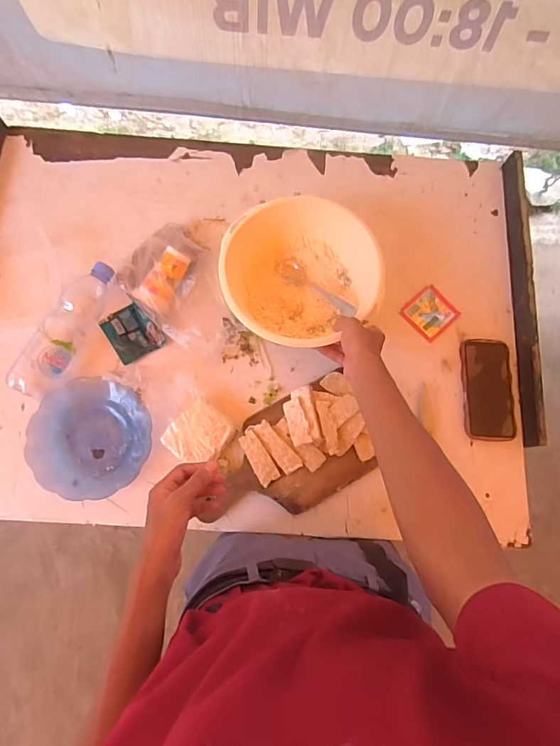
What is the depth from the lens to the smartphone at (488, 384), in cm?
70.2
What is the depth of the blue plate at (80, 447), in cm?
65.7
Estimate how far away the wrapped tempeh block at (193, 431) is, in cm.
66.3
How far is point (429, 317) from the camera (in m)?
0.741
